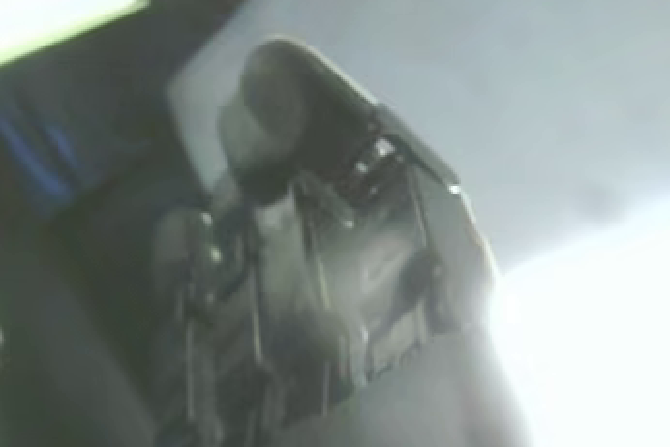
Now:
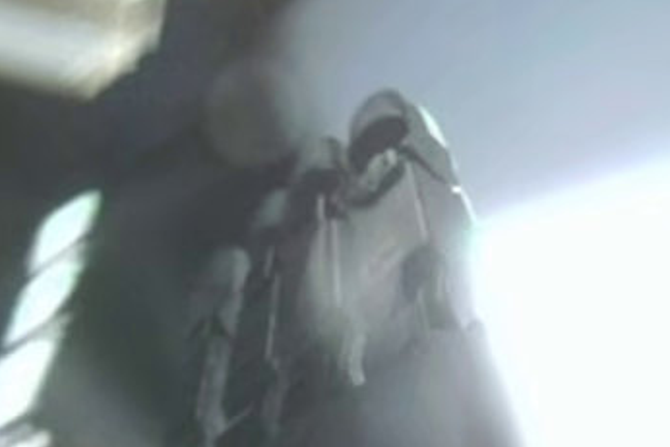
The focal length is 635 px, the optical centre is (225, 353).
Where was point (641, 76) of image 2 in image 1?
[466, 149]
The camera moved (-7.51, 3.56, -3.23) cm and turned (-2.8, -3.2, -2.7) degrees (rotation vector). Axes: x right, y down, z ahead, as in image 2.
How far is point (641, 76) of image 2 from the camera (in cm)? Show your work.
Match in image 1: (466, 149)
Lens distortion: small
Without the rotation = (466, 149) rotated by (2.8, 3.2, 2.7) degrees = (523, 122)
Disparity in x = 523 - 641 = -118 px
Pixels from centre = 523 - 225 = 298 px
Depth = (focal length × move right - pixels from centre × move ahead) / disparity = (635 × (-7.51) - 298 × (-3.23)) / (-118) = (-4768.85 - (-962.54)) / (-118) = -3806.31 / (-118) = 32.3 cm
